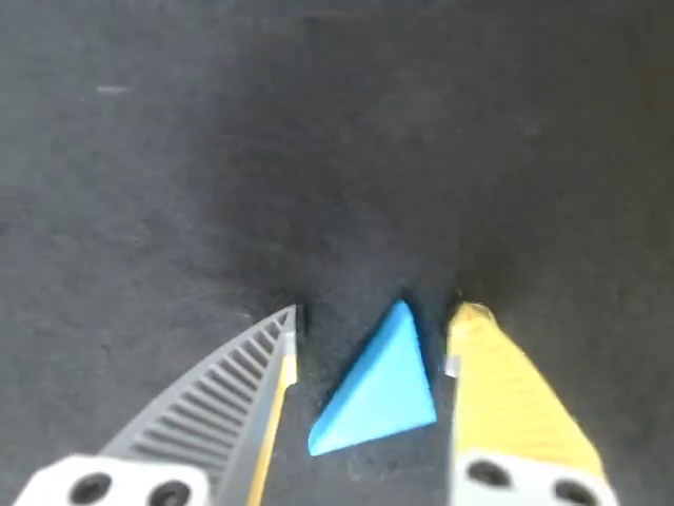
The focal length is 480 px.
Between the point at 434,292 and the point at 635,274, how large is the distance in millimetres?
45

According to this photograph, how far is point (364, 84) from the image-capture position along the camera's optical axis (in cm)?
8.7

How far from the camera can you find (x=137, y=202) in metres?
0.10

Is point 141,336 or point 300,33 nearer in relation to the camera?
point 300,33

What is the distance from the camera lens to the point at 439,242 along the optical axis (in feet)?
0.34

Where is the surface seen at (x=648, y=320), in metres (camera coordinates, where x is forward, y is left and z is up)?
(0.114, -0.076, -0.018)

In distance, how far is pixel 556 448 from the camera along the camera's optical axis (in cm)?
7.9

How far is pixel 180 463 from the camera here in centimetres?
7.7

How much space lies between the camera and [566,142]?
0.09 m

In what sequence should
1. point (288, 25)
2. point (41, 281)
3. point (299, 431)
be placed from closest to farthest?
1. point (288, 25)
2. point (41, 281)
3. point (299, 431)

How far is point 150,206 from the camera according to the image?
0.315ft

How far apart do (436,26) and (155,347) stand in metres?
0.09

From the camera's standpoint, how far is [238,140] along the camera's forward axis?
9.1 centimetres

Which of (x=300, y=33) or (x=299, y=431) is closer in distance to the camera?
(x=300, y=33)

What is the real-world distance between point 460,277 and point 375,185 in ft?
0.10

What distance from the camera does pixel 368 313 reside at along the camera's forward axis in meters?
0.11

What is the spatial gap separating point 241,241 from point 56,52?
0.154 feet

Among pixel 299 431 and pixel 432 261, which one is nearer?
pixel 432 261

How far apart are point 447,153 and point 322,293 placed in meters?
0.04

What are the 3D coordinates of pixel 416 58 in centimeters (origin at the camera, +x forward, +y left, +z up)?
(8.6, -1.6, 3.3)

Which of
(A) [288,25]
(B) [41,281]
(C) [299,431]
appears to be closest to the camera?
(A) [288,25]

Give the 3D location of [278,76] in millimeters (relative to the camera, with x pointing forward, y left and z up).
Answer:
(86, 8, 30)

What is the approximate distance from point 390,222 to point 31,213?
2.85 inches
